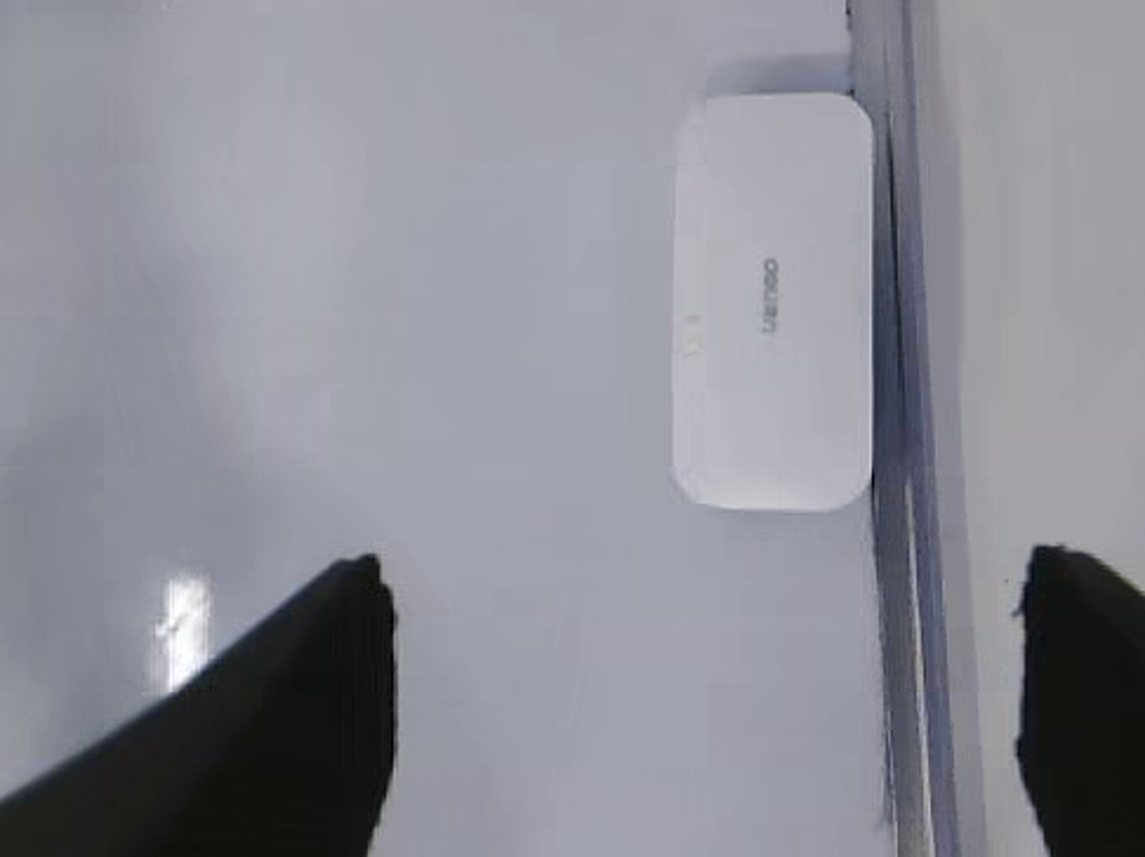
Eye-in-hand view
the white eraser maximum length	5.0 inches
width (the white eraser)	2.3 inches
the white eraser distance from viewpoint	13.8 inches
